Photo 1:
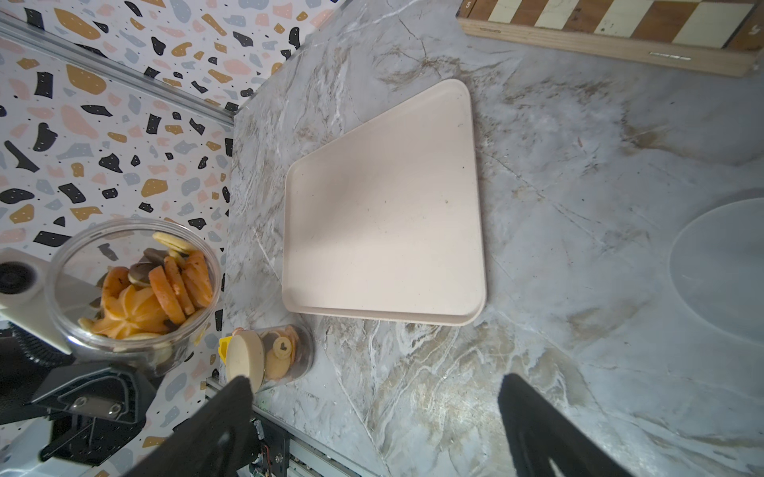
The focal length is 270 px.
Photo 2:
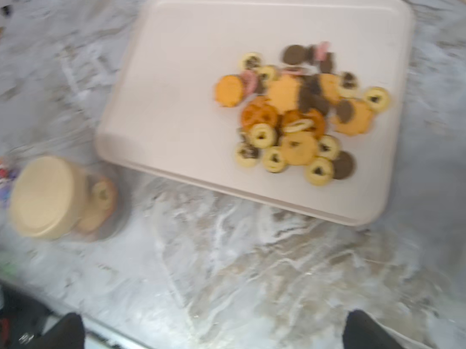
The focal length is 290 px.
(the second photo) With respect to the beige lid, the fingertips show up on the right side of the frame.
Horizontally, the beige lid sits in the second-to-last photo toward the left.
